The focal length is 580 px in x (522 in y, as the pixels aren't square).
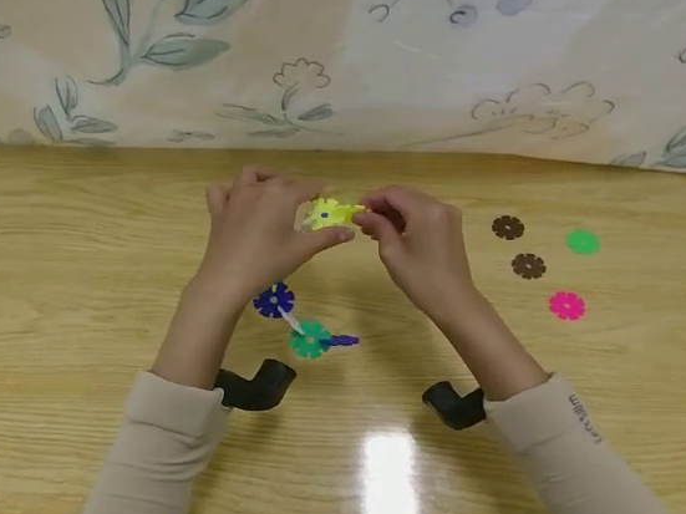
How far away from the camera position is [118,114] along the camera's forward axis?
0.578 meters

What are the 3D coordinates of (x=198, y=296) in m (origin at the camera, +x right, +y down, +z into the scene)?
(-0.093, 0.028, 0.371)

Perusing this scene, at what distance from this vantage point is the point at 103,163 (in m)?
0.667

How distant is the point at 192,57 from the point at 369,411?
0.365 m

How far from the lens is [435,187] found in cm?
65.6

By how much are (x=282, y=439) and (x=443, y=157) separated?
15.43 inches

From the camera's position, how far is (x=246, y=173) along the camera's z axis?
0.446 metres

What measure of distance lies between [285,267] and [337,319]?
6.46 inches

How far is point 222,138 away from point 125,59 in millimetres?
134

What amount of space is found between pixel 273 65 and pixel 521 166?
0.322 m

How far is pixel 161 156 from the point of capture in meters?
0.679

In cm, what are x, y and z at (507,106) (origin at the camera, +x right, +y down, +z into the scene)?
(14.6, -14.9, 53.7)

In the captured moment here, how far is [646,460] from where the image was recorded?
0.480m

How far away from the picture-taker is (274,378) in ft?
1.356

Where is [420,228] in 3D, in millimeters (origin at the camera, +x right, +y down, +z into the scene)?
(54, -22, 410)

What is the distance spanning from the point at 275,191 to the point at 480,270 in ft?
0.903

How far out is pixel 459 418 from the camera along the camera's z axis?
43.0 cm

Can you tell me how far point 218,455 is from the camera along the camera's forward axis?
480mm
